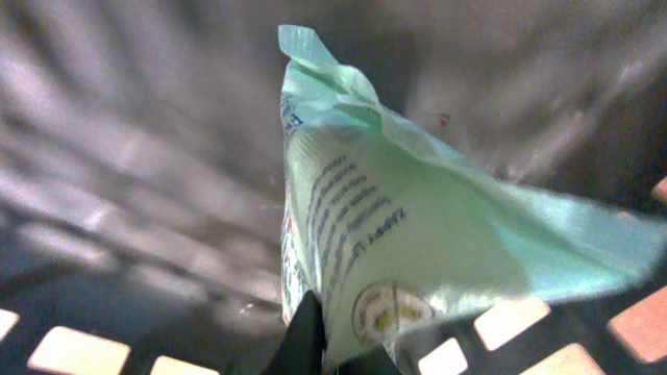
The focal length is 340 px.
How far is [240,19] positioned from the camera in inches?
4.26

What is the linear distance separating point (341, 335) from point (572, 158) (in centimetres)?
13.8

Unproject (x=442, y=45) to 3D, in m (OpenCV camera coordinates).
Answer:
(0.038, -0.050, 0.118)

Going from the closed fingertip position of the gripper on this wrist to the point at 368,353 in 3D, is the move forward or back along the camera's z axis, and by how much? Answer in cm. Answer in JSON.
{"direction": "back", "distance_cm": 3.3}

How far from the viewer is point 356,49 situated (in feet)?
0.381

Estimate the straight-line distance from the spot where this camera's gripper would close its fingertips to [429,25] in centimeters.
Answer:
9.7

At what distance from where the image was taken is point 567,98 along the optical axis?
0.434 feet

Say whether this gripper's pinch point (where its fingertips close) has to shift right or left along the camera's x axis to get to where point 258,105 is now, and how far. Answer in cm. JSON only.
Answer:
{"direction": "left", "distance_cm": 2.7}

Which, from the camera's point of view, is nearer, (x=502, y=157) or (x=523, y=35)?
(x=523, y=35)

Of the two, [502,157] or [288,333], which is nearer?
[288,333]

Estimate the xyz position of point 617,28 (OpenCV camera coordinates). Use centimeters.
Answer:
(10.1, -5.7, 11.9)

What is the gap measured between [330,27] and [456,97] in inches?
2.13

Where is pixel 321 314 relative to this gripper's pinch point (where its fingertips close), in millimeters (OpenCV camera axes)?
(-2, -4, -15)

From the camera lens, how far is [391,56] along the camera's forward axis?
0.119m

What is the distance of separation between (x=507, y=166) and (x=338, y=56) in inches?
3.46

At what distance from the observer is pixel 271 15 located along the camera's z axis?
108 millimetres

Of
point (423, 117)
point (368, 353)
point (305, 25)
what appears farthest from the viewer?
point (423, 117)

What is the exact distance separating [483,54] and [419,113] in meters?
0.030

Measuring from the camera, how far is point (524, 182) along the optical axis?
153 millimetres

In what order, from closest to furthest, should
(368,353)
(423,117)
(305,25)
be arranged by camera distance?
1. (368,353)
2. (305,25)
3. (423,117)

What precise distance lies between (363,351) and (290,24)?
98mm

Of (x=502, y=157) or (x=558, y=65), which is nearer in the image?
(x=558, y=65)

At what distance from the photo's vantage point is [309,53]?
0.357 feet

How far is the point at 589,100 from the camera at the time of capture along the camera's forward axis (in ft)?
0.439

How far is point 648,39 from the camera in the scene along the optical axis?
0.122 metres

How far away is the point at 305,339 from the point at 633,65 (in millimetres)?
154

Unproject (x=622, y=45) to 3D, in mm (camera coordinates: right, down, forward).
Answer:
(106, -53, 123)
